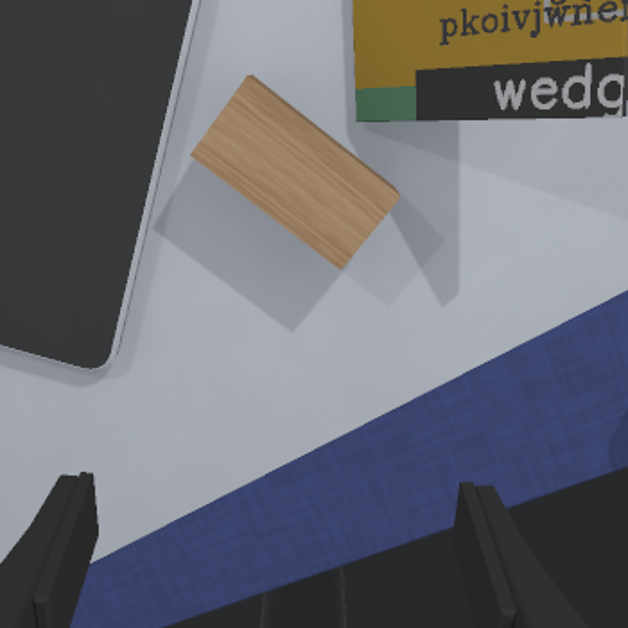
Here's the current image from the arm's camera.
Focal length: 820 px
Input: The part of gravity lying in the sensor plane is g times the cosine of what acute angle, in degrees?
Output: 73°
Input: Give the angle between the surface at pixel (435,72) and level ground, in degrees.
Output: 37°
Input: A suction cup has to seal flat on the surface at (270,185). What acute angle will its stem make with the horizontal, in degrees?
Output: 90°
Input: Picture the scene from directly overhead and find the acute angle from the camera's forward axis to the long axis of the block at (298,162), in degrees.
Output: 52°
